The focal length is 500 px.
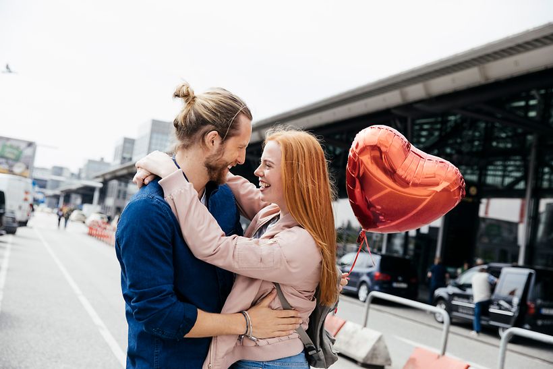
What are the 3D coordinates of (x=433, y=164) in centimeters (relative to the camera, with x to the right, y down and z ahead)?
(75, -10, 238)

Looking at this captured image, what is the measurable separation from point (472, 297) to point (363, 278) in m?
4.11

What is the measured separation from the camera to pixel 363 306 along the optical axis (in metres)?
15.0

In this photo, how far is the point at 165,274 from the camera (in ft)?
5.93

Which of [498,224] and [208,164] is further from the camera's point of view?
[498,224]

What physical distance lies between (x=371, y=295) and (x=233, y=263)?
6.52 metres

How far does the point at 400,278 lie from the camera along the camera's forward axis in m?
16.4

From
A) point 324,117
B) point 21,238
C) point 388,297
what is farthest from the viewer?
point 21,238

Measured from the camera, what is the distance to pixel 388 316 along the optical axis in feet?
42.7

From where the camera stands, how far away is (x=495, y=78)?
10.8 metres

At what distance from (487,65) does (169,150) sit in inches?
391

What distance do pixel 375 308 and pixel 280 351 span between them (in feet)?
42.1

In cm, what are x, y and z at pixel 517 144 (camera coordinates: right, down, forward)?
(914, -151, 1888)

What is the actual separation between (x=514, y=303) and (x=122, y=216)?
11.5m

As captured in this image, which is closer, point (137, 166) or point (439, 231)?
point (137, 166)

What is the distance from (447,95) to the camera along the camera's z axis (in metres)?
14.1

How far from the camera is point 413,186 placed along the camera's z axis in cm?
238

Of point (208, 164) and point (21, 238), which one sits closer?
point (208, 164)

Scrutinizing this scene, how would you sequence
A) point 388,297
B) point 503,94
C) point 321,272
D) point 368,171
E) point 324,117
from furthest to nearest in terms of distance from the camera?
1. point 324,117
2. point 503,94
3. point 388,297
4. point 368,171
5. point 321,272

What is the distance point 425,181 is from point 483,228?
19.0 m

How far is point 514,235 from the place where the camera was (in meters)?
18.7

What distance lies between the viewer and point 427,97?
12844mm

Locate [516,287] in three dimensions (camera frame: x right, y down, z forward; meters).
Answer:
(5.54, 2.37, 11.51)
